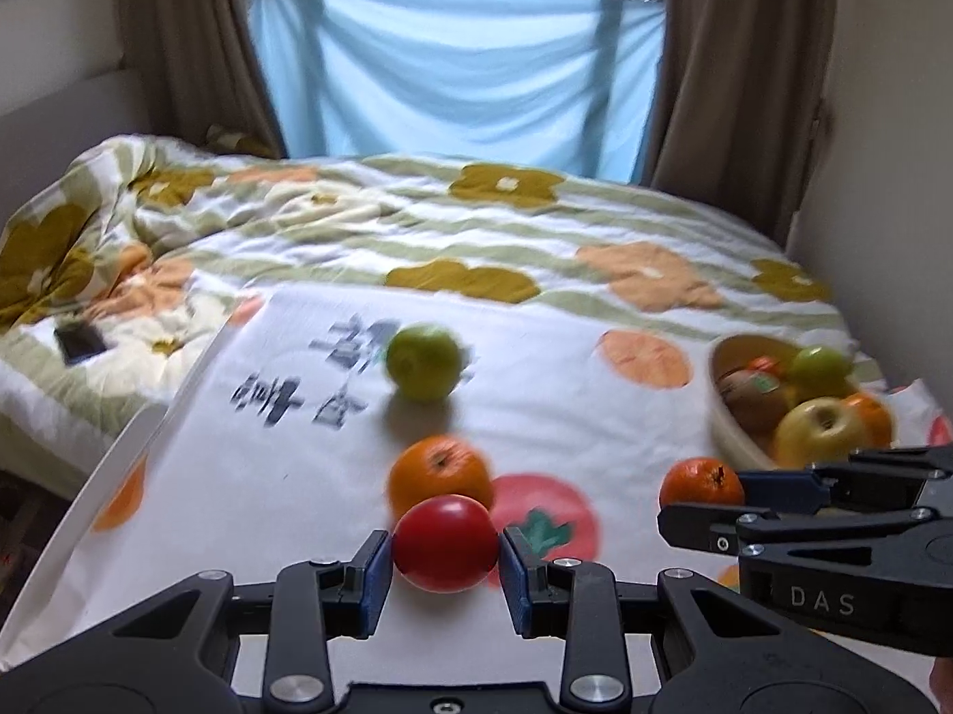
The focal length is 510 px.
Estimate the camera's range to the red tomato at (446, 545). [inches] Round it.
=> 5
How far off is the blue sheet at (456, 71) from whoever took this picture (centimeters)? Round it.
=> 127
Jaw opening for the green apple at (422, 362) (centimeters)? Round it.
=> 5
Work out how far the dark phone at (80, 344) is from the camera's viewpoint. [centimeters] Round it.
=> 67
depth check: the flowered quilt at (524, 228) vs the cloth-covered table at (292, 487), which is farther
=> flowered quilt
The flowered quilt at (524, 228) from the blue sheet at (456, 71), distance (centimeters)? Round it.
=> 76
